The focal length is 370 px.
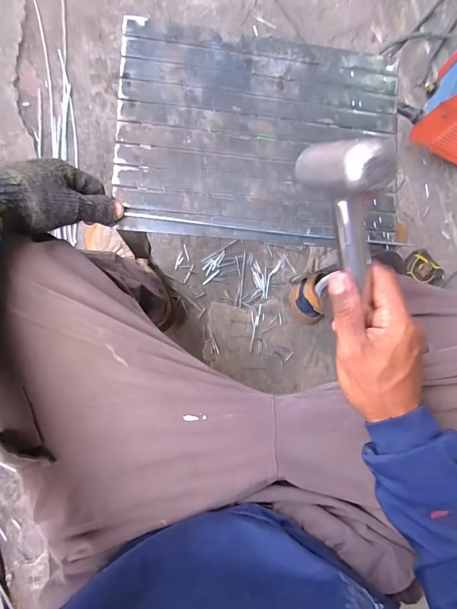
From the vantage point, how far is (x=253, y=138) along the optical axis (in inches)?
17.34

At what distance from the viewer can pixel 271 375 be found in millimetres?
827

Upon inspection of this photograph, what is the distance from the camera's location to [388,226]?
45.8cm

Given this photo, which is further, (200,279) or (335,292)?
(200,279)

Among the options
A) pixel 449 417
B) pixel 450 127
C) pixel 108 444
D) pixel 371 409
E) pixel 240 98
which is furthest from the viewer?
pixel 450 127

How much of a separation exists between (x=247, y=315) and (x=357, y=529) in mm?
505

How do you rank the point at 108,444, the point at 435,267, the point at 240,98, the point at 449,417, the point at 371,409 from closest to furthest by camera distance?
the point at 371,409
the point at 108,444
the point at 449,417
the point at 240,98
the point at 435,267

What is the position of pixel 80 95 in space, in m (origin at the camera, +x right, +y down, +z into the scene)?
(-0.328, -0.464, 0.815)

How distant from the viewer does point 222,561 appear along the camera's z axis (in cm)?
29.4

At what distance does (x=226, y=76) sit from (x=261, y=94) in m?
0.047

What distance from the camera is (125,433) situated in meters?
0.342

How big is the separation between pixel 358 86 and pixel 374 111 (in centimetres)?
3.9

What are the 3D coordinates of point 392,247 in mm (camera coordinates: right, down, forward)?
(205, -71, 459)

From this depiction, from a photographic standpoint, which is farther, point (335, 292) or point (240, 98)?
point (240, 98)

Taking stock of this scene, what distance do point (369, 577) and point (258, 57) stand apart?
1.920ft

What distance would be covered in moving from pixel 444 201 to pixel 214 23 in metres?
0.686

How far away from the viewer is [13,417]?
0.321 metres

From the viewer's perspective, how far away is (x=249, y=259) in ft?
2.733

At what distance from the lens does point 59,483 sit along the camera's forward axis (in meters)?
0.336

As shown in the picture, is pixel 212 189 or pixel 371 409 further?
pixel 212 189

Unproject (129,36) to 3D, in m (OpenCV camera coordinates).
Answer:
(-0.117, -0.314, 0.431)

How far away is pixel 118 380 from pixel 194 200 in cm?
22.2

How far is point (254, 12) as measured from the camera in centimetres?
86.1
